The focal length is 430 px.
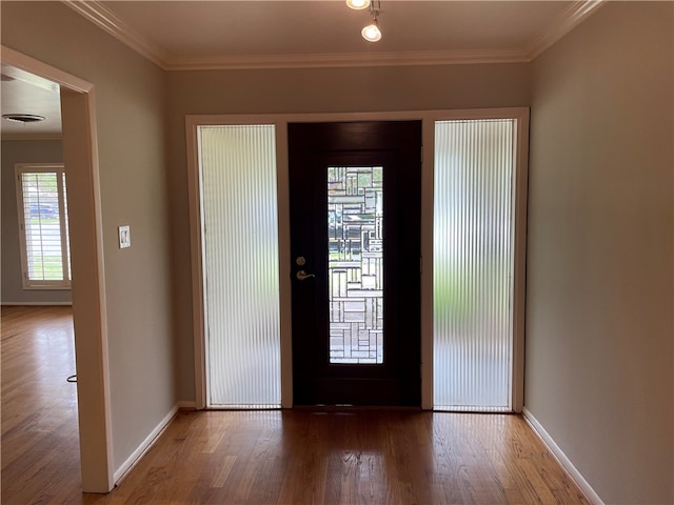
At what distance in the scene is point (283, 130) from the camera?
2.88m

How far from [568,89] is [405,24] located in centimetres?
92

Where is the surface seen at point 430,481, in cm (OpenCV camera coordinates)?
(48, 118, 224)

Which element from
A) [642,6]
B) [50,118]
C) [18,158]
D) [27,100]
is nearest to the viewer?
[642,6]

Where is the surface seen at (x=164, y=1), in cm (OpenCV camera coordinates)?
(-81, -118, 204)

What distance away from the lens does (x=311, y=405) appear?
309 centimetres

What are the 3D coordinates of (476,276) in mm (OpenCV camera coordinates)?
(945, 160, 2939)

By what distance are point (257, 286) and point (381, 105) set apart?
1481 mm

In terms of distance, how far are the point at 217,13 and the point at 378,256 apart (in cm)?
171

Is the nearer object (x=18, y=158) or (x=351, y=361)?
(x=351, y=361)

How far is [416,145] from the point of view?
286 cm

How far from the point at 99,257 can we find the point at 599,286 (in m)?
2.36

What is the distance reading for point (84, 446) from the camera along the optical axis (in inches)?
86.0

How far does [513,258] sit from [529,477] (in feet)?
4.27

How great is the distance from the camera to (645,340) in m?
1.68

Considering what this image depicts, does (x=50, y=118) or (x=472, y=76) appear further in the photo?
(x=50, y=118)

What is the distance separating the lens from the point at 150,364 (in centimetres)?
267

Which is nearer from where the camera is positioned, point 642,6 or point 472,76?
point 642,6

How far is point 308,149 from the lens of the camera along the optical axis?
2.91 metres

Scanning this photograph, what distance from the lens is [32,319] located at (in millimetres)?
5551

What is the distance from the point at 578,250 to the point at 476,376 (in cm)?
124

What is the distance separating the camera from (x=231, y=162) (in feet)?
9.72

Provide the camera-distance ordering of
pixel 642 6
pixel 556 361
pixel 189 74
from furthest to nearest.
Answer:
pixel 189 74, pixel 556 361, pixel 642 6
